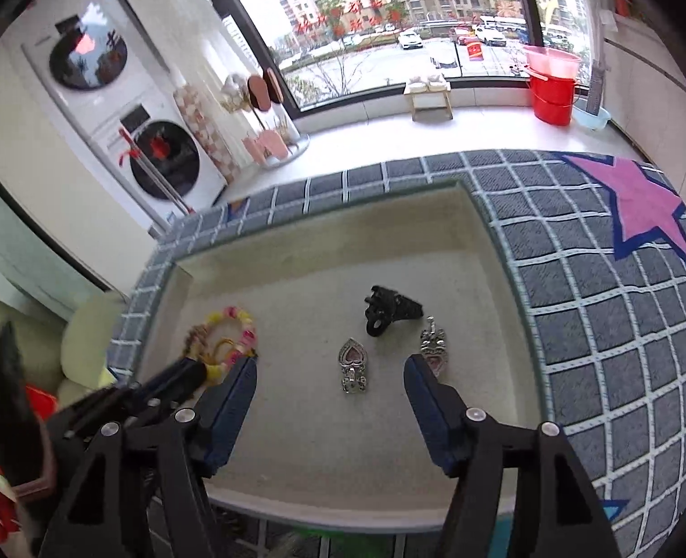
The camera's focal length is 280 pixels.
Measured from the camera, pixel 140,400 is 5.1 inches away.
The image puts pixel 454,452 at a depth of 2.5 inches.
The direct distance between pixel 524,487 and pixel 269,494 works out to 5.8 inches.
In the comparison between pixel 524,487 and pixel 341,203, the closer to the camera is pixel 524,487.
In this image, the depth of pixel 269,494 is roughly 5.1 inches.
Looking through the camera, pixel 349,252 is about 8.6 inches away.
